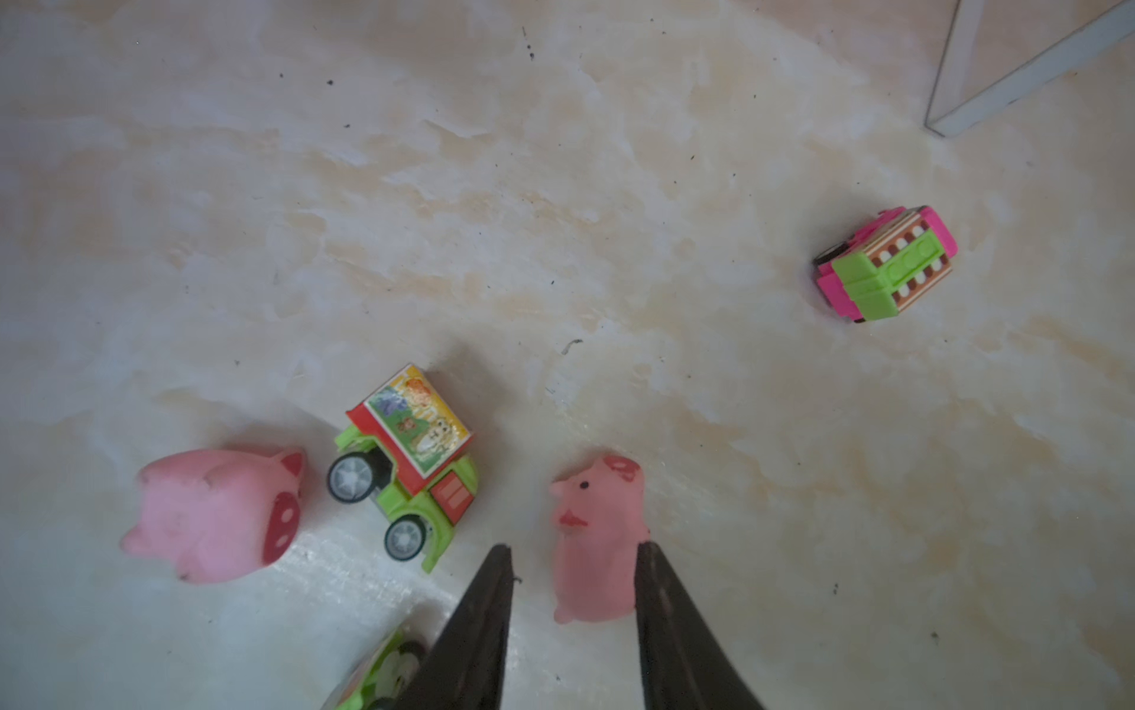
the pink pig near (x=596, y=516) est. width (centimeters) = 2.8
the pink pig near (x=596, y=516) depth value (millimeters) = 120
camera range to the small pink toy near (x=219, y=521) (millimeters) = 107
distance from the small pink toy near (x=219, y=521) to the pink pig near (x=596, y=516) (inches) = 4.1
